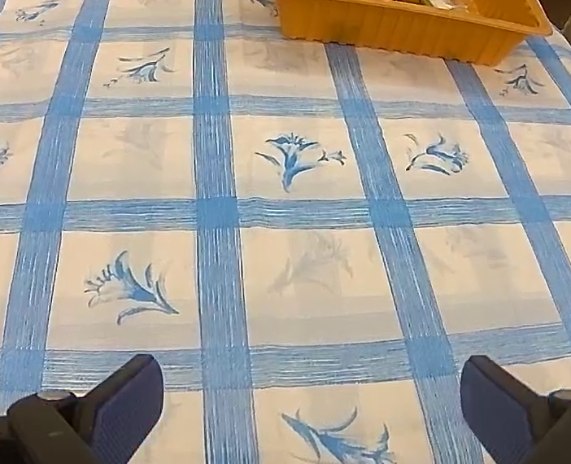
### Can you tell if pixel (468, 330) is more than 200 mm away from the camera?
Yes

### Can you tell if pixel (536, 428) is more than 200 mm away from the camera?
No

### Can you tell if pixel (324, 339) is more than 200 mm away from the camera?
Yes

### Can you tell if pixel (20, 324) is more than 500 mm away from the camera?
No

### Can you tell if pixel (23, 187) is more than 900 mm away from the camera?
No

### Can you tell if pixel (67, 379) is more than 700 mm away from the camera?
No

